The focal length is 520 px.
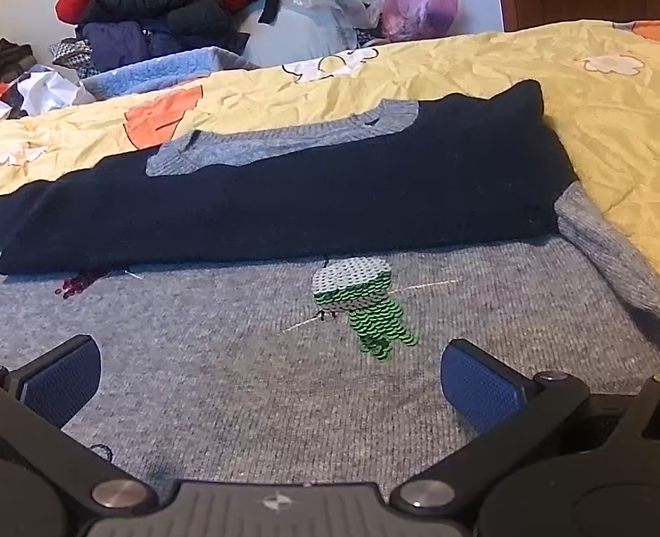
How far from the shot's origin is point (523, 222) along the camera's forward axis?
0.734 feet

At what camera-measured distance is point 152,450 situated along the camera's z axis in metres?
0.163

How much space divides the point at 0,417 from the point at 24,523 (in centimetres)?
2.7

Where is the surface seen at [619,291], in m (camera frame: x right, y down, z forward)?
(0.108, 0.011, 0.173)

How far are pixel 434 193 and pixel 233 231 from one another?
0.103 meters

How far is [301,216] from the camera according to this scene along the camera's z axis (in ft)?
0.850

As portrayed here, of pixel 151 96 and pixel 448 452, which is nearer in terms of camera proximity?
pixel 448 452

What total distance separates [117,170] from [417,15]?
5.531 feet

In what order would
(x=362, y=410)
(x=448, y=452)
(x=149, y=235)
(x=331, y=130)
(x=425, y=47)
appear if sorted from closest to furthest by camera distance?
(x=448, y=452) → (x=362, y=410) → (x=149, y=235) → (x=331, y=130) → (x=425, y=47)

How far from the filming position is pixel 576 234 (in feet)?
0.673

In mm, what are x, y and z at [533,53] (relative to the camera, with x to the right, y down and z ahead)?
(205, -204, 456)

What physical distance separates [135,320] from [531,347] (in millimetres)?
167

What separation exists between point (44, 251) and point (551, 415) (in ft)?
0.910

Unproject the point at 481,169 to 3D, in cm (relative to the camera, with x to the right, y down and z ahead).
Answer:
(8.0, -5.0, 26.3)

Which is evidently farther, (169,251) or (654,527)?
(169,251)

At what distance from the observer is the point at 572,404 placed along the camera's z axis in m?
0.081

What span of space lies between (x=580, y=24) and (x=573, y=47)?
4.10 inches

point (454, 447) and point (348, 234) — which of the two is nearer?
point (454, 447)

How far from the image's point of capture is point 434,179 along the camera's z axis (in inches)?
10.59

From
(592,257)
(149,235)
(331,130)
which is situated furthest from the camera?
(331,130)

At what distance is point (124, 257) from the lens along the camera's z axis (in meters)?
0.265

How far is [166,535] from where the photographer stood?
50 mm

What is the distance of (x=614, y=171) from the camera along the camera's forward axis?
0.257 meters
